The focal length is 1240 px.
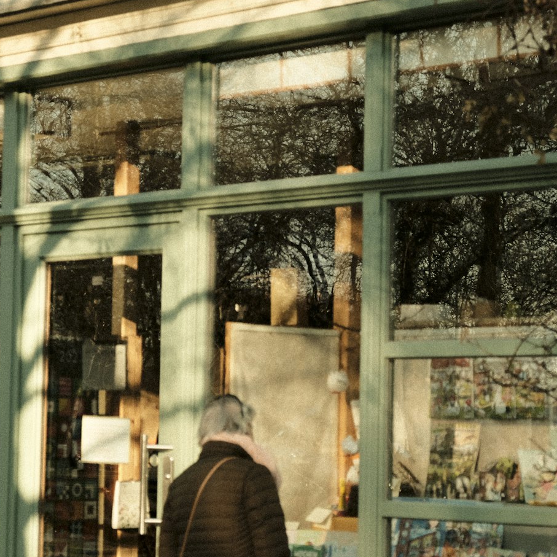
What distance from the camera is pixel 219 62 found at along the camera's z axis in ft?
22.2

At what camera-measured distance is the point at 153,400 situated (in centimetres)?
673

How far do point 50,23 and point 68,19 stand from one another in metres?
0.14

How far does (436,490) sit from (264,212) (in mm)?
1712

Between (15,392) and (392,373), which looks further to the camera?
(15,392)

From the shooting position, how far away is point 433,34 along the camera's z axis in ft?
20.1

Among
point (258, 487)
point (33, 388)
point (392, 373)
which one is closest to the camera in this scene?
point (258, 487)

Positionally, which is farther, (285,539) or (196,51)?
(196,51)

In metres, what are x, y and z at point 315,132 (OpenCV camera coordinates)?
(0.19, -0.76, 6.45)

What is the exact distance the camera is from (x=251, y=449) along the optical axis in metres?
5.27

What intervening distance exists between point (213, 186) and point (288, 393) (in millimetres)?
1199

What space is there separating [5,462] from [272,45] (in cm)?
282

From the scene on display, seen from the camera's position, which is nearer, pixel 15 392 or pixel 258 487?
pixel 258 487

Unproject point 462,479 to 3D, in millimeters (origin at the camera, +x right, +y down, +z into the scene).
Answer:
(863, 941, 5797)

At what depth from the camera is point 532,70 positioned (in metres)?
5.84

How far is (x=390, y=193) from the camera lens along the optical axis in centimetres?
608

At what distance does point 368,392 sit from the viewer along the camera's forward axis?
5.99 m

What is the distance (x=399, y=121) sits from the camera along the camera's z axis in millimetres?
6177

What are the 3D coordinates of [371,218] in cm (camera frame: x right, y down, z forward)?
(46, -29, 609)

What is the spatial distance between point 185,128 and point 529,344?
90.2 inches

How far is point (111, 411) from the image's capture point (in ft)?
22.6

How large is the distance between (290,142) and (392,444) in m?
1.69

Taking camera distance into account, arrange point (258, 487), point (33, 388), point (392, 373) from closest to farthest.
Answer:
point (258, 487) < point (392, 373) < point (33, 388)
